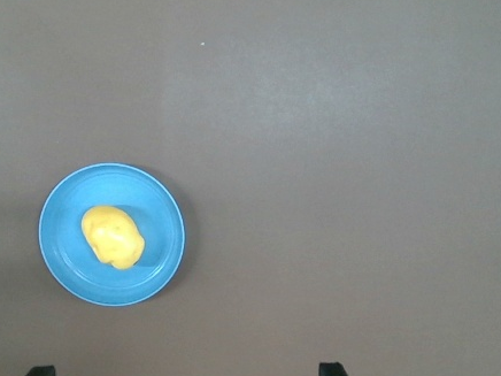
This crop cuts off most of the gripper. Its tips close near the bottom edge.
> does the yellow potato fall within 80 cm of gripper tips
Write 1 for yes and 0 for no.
1
